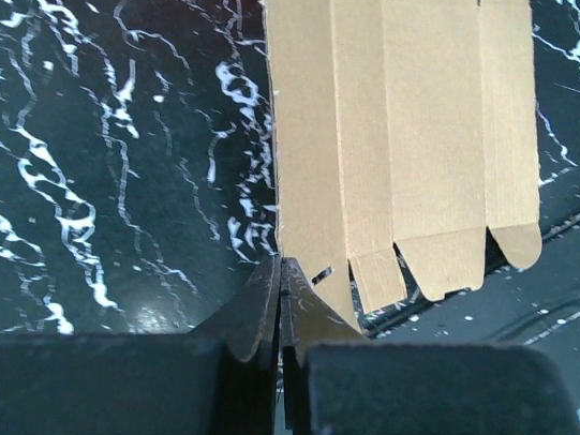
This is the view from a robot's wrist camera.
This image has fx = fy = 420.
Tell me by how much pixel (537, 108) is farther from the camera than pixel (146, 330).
Depth difference is 5.3 centimetres.
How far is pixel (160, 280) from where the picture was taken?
Depth: 30.7 centimetres.
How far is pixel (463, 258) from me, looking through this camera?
Its depth is about 32.4 centimetres.
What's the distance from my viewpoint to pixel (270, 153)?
It's roughly 32.8 centimetres from the lens.
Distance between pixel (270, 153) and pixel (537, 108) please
Around 23.2 centimetres, point to point.
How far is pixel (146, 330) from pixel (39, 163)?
Somewhere around 15.0 centimetres.
